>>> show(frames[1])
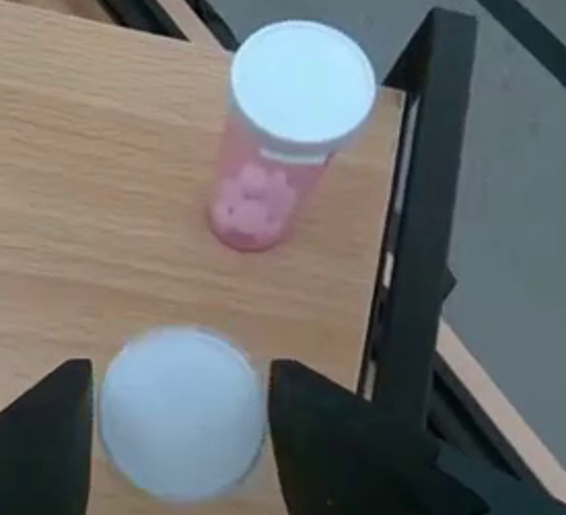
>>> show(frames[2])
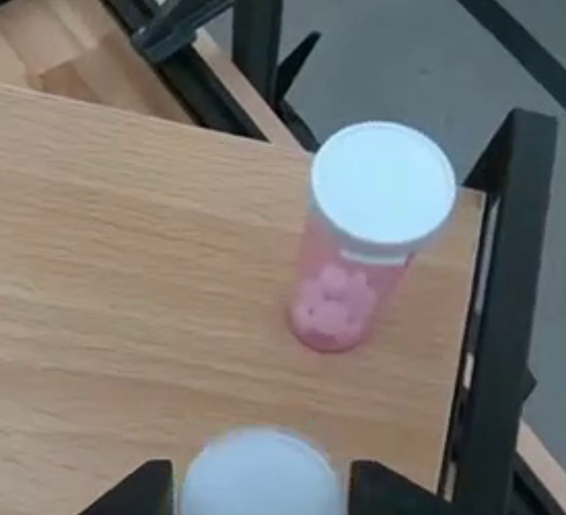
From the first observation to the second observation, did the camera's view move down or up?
Up.

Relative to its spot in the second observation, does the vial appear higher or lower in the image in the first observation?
Higher.

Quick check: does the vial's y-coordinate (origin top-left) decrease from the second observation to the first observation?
Yes.

